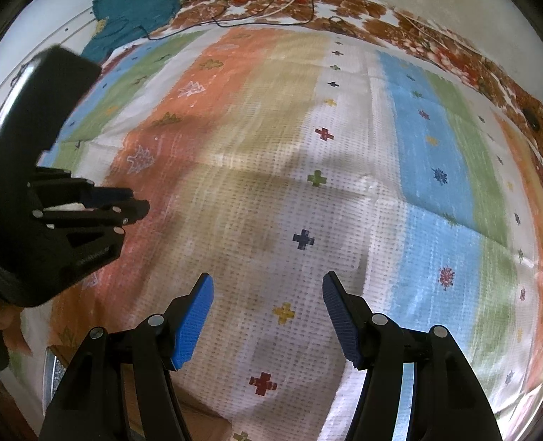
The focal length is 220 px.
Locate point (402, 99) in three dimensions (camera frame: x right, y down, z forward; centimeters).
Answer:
(19.0, -17.7, 24.3)

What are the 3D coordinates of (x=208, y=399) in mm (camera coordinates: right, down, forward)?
(-48, 137, 121)

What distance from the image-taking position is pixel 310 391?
4.74 inches

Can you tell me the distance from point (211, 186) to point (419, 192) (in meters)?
0.200

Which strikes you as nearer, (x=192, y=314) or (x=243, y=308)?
(x=192, y=314)

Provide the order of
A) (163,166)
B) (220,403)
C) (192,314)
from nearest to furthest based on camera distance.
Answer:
(192,314) < (220,403) < (163,166)

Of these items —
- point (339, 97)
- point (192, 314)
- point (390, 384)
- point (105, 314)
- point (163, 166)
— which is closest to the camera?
point (390, 384)

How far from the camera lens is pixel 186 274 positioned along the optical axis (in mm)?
161

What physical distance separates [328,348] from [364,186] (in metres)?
0.137

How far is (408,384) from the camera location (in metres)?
0.115

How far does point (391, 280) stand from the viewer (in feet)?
0.494

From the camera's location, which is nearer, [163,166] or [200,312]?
[200,312]

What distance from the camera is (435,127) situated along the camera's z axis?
22.3 centimetres

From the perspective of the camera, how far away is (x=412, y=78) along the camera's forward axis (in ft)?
0.906

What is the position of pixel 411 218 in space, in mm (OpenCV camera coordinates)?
(125, -3, 167)

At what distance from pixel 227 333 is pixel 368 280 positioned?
113 millimetres

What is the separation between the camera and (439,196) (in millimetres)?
179

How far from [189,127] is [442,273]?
0.300 metres

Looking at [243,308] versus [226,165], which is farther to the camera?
[226,165]

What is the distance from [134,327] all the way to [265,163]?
187 mm

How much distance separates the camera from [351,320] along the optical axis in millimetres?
77

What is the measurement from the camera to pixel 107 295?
15.0 centimetres

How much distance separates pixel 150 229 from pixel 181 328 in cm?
13.4
